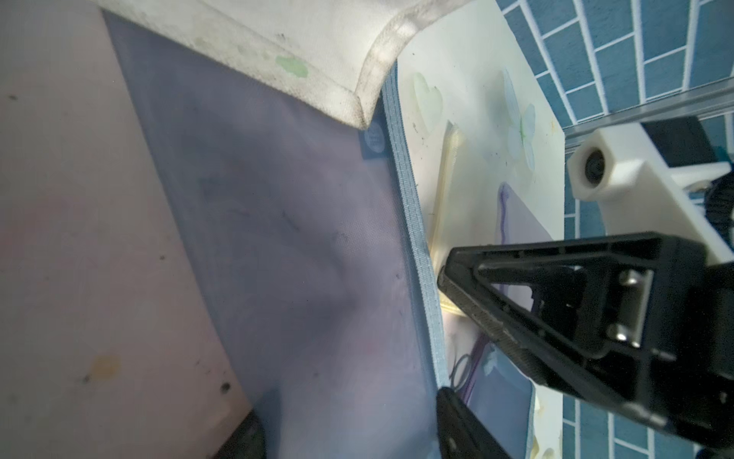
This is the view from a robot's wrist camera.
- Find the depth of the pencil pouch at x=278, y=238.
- From where the picture was taken, the pencil pouch at x=278, y=238 is about 9.5 centimeters away.
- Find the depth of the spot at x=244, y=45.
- From where the picture was taken, the spot at x=244, y=45 is about 8.7 centimeters away.
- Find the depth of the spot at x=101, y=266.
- From where the picture was taken, the spot at x=101, y=266 is about 6.5 centimeters away.
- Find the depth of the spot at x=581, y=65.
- From where the picture was taken, the spot at x=581, y=65 is about 35.4 centimeters away.
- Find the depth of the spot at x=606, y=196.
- From where the picture was taken, the spot at x=606, y=196 is about 12.4 centimeters away.
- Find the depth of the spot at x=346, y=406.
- From where the picture was taken, the spot at x=346, y=406 is about 11.4 centimeters away.
